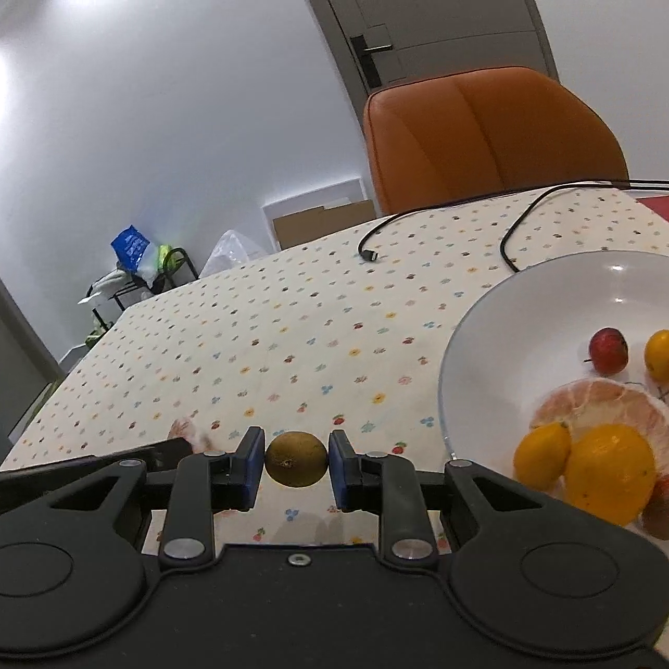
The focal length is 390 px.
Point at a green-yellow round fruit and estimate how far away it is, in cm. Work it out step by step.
Position in the image: (294, 456)
Edges: (295, 431), (295, 487)
Size in pixels = 487 - 431 = 56 px
Real size ≈ 1.8 cm
Distance = focal length * real size / size in pixels = 390 * 1.8 / 56 = 12.5 cm
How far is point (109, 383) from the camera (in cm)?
36.9
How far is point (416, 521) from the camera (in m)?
0.07
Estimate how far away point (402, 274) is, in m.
0.32
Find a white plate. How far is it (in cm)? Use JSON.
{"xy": [520, 344], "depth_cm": 18.0}
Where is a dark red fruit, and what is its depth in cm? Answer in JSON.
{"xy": [607, 346], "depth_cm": 14.6}
